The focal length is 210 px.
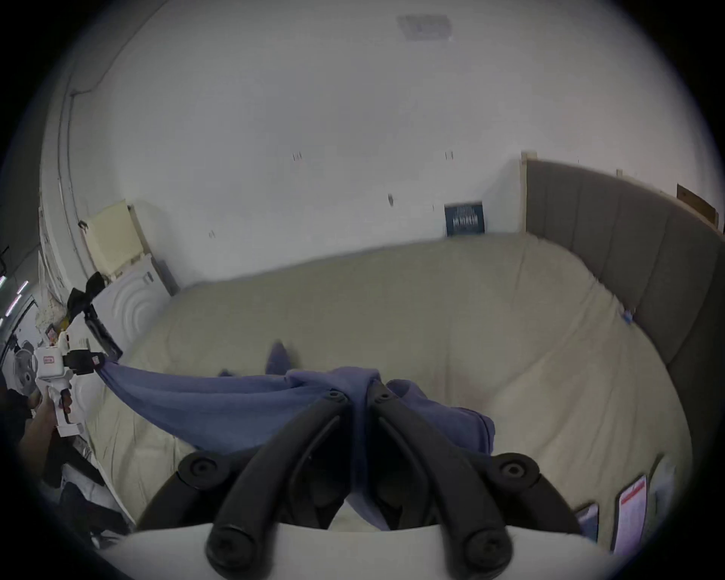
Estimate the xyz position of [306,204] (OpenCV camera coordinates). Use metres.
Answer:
(-0.248, -0.378, 0.879)

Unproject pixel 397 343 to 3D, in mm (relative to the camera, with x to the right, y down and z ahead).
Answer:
(71, 106, 418)

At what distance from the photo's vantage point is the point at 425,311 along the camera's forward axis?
1.568 feet

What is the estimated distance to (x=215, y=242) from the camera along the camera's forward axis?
1.02 m

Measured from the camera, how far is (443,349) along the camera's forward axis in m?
0.37

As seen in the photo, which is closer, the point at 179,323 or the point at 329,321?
the point at 329,321

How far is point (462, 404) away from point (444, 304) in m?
0.25

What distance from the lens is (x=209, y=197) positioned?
34.37 inches

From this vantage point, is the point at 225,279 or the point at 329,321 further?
the point at 225,279

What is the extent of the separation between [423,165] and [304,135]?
49.9 cm

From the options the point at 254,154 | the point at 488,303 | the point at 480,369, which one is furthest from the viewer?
the point at 254,154

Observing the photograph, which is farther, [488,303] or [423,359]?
[488,303]

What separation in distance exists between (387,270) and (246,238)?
77.2 centimetres

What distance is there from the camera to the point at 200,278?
117.5 cm

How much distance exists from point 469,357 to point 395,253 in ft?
1.73

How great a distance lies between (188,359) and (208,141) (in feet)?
3.29

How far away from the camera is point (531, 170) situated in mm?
570

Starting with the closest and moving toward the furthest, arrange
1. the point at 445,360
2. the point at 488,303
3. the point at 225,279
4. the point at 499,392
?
1. the point at 499,392
2. the point at 445,360
3. the point at 488,303
4. the point at 225,279

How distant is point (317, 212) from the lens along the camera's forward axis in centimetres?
89.5

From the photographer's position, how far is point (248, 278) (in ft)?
3.21

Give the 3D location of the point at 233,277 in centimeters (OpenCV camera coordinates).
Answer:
(-76.2, -7.6, 112.1)

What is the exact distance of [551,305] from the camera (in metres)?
0.35

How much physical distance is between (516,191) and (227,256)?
59.57 inches
